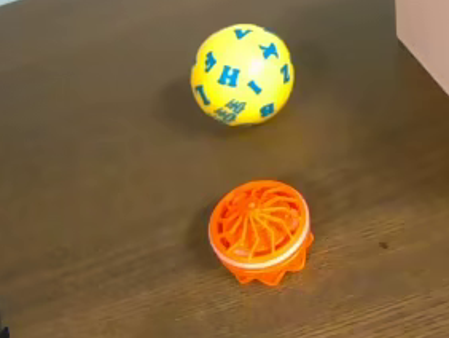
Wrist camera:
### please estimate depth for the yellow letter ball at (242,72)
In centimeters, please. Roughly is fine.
The z-distance from the camera to the yellow letter ball at (242,72) is 30 cm.

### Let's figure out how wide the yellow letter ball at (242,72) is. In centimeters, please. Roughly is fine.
To fit around the yellow letter ball at (242,72), the fingers should spread 6 cm.

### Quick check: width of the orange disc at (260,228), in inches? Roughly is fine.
In reality, the orange disc at (260,228) is 2 in wide.

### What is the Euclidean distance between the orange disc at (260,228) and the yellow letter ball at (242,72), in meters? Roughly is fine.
Going straight from the orange disc at (260,228) to the yellow letter ball at (242,72) covers 0.10 m.

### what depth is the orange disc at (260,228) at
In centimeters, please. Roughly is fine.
Relative to the camera, the orange disc at (260,228) sits at a depth of 25 cm.

